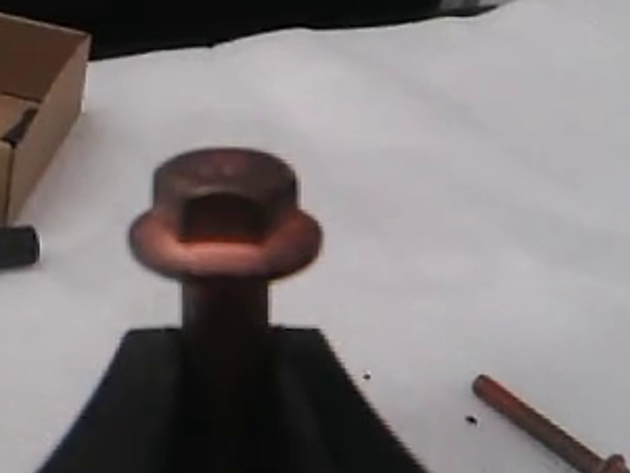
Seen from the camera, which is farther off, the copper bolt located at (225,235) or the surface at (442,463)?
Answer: the surface at (442,463)
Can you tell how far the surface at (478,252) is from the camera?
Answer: 548 millimetres
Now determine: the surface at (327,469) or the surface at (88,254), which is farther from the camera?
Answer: the surface at (88,254)
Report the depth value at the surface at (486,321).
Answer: 498 millimetres
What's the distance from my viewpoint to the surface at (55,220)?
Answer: 488 millimetres
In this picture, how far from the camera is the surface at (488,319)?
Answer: 500 millimetres
